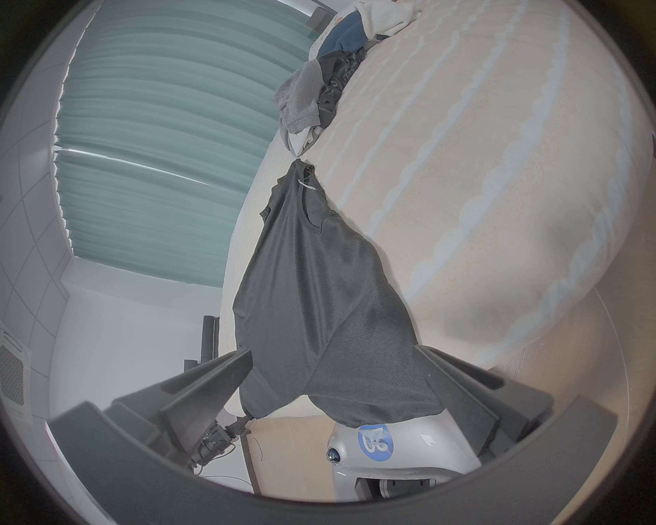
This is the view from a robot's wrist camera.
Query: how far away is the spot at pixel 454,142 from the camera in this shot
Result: 11.4cm
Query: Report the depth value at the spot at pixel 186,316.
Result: 196.1cm
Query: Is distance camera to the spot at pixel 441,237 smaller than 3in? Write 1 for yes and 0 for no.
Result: 0
